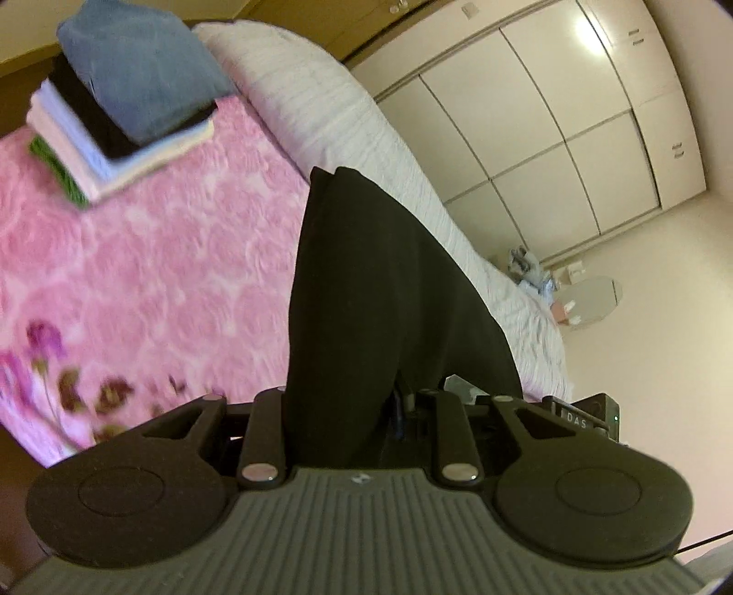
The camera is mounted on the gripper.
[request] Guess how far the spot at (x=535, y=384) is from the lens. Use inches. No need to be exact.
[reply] About 48 in
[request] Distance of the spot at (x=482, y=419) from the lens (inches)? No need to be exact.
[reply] About 4 in
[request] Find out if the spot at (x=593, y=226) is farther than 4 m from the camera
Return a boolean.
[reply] False
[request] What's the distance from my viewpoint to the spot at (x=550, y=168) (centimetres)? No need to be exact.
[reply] About 193 cm
